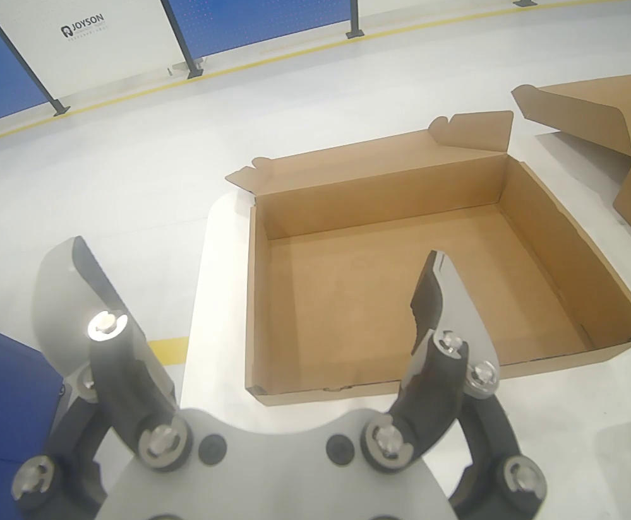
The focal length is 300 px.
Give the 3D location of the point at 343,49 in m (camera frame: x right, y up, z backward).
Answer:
(0.254, 1.808, -2.490)

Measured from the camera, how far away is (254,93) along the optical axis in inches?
87.87

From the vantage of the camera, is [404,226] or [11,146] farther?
[11,146]

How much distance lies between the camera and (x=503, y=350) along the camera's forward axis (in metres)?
0.30

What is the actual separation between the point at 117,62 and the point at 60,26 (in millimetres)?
506

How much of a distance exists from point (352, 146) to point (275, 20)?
2665 mm

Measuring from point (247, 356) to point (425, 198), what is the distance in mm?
288

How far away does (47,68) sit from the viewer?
92.41 inches

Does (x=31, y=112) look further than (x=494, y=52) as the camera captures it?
Yes

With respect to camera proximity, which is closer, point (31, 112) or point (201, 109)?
point (201, 109)

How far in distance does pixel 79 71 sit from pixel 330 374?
3647mm

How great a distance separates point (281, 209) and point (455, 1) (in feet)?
11.00

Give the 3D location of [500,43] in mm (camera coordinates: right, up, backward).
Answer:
(1360, 1572, -2158)

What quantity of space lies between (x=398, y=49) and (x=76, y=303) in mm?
2912

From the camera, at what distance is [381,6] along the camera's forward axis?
250.0 cm

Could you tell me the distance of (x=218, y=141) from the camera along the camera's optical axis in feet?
6.23

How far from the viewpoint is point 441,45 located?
7.464ft

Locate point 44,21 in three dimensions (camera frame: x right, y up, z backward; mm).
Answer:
(-2293, 2027, -2047)

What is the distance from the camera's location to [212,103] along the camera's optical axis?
2.24 m

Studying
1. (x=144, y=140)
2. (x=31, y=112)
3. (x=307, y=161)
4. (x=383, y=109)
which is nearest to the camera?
(x=307, y=161)

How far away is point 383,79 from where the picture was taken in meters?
2.07

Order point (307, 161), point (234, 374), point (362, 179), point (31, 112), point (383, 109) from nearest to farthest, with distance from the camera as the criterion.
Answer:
point (234, 374), point (362, 179), point (307, 161), point (383, 109), point (31, 112)

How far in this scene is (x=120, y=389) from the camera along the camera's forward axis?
0.07 meters
